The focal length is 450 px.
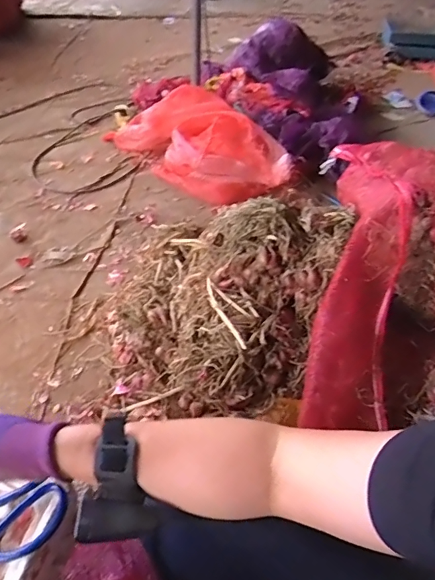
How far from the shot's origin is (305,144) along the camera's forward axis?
5.348ft

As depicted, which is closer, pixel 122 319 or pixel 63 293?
pixel 122 319

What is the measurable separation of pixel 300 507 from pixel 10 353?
0.855 m

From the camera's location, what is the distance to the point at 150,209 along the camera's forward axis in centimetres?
144.2

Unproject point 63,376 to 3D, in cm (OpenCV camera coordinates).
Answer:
(-34.1, 19.3, 98.8)

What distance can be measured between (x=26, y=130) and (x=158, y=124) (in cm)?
60.5

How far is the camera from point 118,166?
1.603 m

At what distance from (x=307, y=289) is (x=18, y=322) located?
701 mm

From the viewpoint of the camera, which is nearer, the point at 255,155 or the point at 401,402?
the point at 401,402

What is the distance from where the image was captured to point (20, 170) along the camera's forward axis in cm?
156.4

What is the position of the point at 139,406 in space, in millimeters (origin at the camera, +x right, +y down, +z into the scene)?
(-162, 240, 920)

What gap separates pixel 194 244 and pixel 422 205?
51.9 centimetres

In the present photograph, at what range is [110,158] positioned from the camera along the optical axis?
1.640 metres

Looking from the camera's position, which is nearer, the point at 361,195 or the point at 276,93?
the point at 361,195

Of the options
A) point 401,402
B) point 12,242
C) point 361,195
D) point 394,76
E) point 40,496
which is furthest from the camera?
point 394,76

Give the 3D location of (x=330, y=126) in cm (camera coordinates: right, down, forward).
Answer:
(39.0, -56.6, 154.4)

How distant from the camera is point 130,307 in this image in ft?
3.364

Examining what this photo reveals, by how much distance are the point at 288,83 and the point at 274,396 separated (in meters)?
1.325

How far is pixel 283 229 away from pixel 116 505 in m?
0.634

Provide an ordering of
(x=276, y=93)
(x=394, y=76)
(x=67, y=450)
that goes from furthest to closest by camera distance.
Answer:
(x=394, y=76)
(x=276, y=93)
(x=67, y=450)

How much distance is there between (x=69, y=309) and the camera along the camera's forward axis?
1123 mm

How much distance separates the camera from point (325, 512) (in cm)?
35.0

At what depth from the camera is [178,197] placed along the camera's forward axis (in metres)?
1.489
